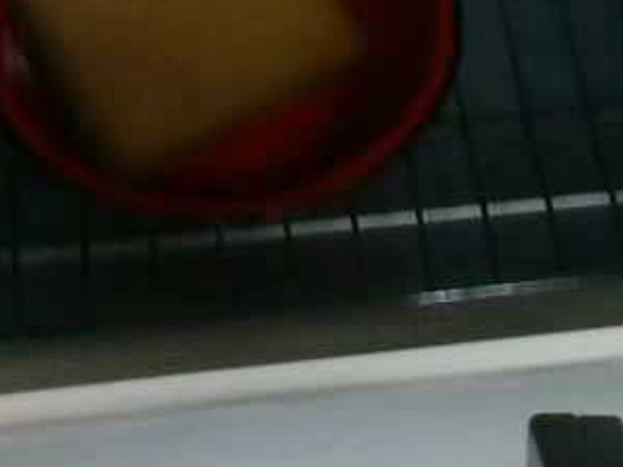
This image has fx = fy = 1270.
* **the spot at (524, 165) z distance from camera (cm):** 48.9
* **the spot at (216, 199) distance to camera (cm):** 42.8
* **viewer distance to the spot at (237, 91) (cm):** 44.3
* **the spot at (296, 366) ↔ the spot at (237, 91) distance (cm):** 9.8
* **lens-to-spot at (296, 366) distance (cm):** 41.8
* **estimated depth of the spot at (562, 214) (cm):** 47.9
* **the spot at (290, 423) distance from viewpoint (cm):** 47.3
